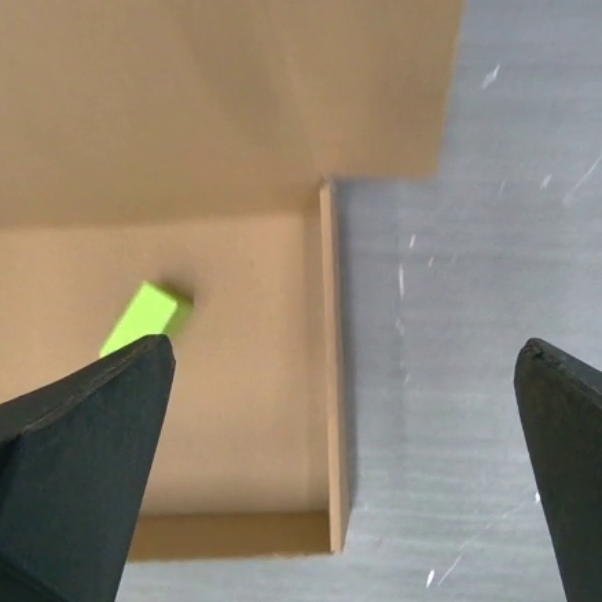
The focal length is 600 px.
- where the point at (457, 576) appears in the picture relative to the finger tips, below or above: below
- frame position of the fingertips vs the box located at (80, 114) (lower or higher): lower
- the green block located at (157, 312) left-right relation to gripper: left
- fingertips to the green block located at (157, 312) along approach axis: 119 millimetres
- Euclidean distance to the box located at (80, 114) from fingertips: 153 millimetres
